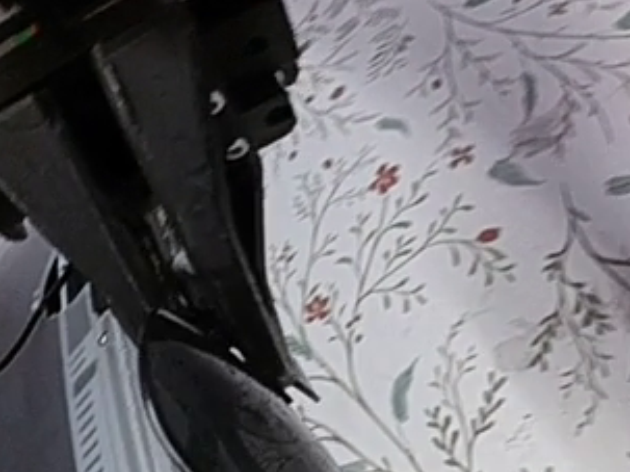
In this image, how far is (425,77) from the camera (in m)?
0.398

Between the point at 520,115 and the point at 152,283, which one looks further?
the point at 520,115

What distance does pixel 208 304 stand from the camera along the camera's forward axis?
140 millimetres

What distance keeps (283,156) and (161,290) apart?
0.315 metres

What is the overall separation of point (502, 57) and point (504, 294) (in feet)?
0.481

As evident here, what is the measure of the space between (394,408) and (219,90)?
170 mm

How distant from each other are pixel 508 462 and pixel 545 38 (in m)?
0.222

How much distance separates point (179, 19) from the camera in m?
0.141

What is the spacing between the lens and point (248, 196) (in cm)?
17.7

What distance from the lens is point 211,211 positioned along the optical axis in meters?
0.137

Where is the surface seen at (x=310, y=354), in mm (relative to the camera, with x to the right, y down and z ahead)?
(-2, 57, 342)

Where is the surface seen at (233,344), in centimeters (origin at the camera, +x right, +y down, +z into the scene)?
(-1.6, 2.1, 13.7)

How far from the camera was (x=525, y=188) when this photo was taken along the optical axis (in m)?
0.308

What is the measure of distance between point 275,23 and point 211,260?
0.072 metres

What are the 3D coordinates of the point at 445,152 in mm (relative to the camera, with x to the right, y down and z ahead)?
(65, -42, 352)

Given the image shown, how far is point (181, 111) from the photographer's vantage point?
0.455ft

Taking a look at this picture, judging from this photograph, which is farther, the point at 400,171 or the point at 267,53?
the point at 400,171

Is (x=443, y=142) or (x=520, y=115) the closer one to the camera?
(x=520, y=115)

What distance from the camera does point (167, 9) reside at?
0.464 ft

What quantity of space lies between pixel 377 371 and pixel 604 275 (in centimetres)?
10.8

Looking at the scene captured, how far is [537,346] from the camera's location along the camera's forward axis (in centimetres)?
26.3

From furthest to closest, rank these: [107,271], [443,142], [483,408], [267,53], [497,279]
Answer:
[443,142] > [497,279] > [483,408] > [267,53] > [107,271]

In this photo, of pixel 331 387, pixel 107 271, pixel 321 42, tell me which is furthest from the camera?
pixel 321 42
